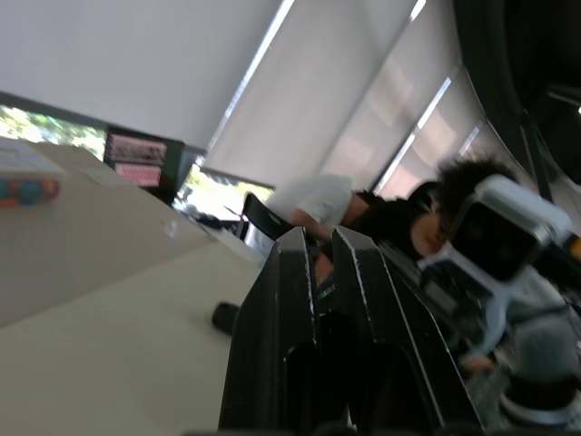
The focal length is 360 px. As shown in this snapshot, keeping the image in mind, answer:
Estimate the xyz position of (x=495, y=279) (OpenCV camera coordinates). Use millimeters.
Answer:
(111, 35, 192)

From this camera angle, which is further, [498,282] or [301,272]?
[498,282]

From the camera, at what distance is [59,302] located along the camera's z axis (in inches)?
14.34

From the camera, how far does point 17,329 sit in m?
0.311

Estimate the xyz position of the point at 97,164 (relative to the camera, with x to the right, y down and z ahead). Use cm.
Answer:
(-44.0, -11.5, 81.3)

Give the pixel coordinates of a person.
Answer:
(337, 205)

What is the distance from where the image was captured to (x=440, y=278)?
0.204 m

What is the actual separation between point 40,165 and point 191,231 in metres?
0.302

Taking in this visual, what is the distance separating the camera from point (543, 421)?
0.292m

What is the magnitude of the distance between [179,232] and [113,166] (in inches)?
14.55

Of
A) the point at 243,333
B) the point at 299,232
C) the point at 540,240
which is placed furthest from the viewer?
the point at 540,240

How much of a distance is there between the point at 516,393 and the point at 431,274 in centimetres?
19.3

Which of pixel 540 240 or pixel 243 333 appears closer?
pixel 243 333

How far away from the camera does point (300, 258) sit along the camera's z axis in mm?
74

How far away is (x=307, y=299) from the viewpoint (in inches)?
2.52

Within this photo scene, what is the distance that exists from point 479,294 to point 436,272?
2.5 centimetres

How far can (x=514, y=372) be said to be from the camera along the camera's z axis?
1.009 feet

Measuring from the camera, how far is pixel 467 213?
7.82 inches
